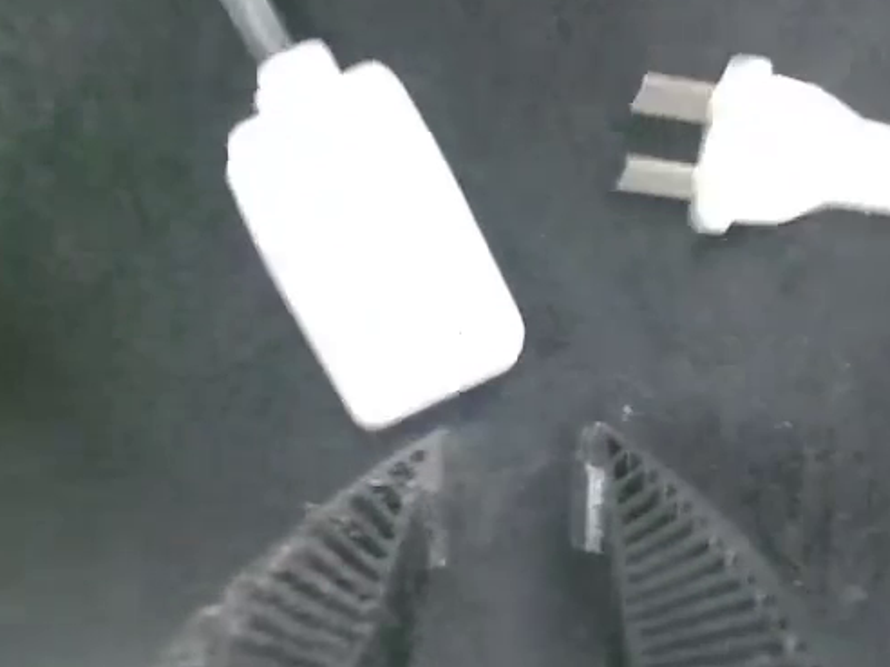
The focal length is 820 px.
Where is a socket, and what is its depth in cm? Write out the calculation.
Pixel: (371, 235)
Edge pixels: (276, 54), (448, 399)
Span in pixels = sqrt((448 - 276)^2 + (399 - 54)^2) = 385 px
True span: about 6.0 cm
Distance = focal length * true span / span in pixels = 820 * 6.0 / 385 = 12.8 cm
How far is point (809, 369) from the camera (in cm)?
15.0
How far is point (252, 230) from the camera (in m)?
0.129
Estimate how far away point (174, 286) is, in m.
0.141
